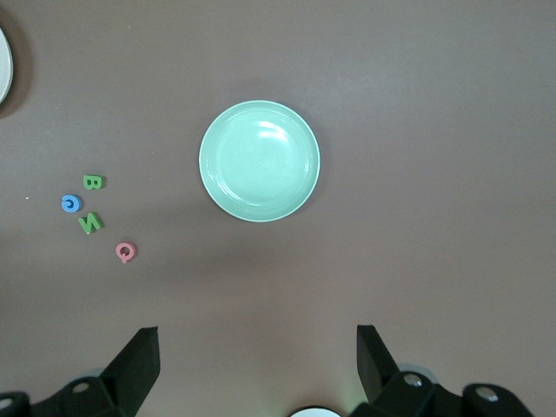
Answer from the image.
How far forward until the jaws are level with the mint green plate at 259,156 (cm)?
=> 42.0 cm
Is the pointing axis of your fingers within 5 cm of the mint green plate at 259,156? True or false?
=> False
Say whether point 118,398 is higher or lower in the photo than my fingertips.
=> Lower
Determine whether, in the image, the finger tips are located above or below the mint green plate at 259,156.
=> Below
